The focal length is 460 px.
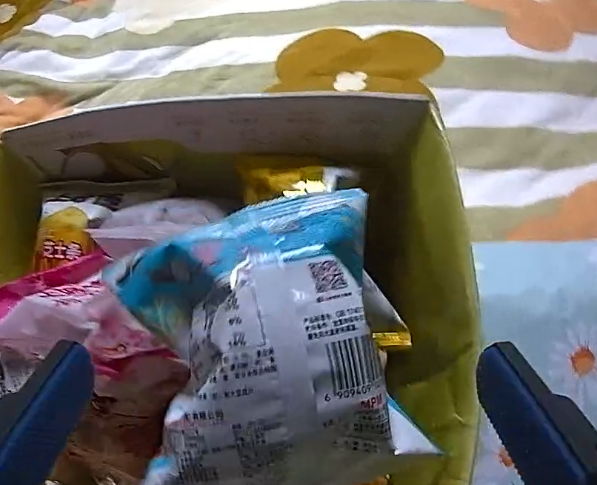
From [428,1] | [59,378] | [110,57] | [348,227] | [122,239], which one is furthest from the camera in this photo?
[110,57]

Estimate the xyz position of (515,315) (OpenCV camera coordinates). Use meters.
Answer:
(0.143, 0.050, 0.273)

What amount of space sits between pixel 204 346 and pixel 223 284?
0.022 meters

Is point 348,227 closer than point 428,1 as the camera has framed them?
Yes

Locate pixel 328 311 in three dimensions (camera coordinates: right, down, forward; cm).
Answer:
(1.0, 2.3, 14.7)

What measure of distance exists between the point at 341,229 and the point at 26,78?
85.3 cm

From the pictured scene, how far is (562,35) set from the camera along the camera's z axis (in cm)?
59.5

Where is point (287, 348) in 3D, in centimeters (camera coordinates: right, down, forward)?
(-0.3, 3.4, 14.3)

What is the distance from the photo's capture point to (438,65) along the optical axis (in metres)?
0.614

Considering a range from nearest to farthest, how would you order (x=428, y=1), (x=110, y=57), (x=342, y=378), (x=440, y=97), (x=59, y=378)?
(x=59, y=378), (x=342, y=378), (x=440, y=97), (x=428, y=1), (x=110, y=57)

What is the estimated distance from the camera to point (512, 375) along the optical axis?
91mm

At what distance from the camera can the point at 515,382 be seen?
0.291 feet

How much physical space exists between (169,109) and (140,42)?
644 mm

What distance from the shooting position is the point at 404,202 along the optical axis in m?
0.227

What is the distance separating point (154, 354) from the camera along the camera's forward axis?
0.191 metres

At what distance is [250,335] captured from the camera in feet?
0.469

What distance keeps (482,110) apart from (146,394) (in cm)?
55.2

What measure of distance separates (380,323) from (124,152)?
0.197m

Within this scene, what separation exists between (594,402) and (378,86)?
1.671ft

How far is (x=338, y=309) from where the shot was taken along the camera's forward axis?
0.148m

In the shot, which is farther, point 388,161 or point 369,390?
point 388,161

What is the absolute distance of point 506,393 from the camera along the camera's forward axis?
92mm

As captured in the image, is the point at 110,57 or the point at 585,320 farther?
the point at 110,57
